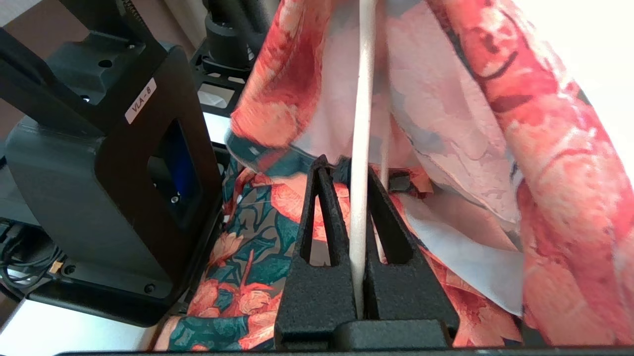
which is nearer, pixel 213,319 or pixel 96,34 Pixel 96,34
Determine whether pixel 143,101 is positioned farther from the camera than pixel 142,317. No
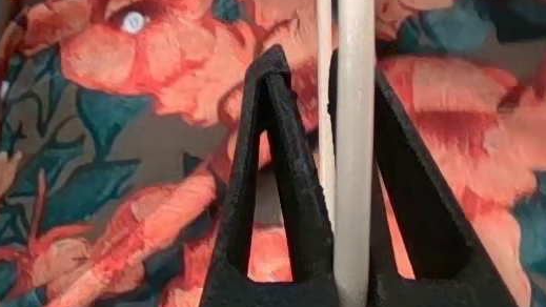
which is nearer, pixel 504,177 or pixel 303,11 Pixel 504,177
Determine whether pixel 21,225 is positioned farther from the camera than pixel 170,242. Yes
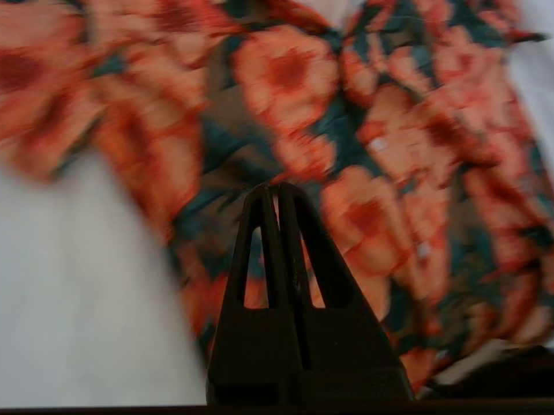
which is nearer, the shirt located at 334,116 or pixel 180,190 Pixel 180,190
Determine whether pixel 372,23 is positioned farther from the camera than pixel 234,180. Yes
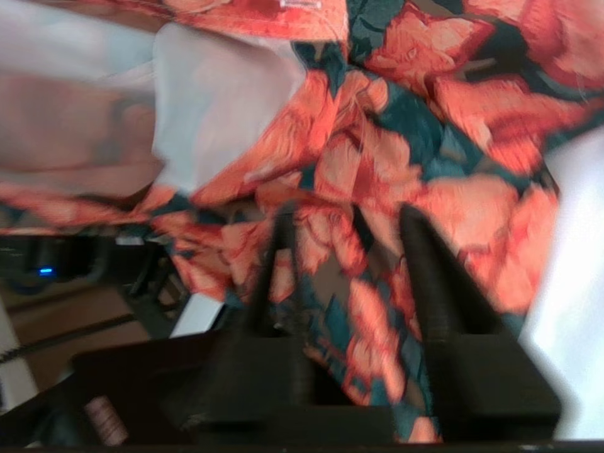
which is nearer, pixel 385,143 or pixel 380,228 Pixel 385,143
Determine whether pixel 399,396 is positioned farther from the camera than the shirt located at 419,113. Yes
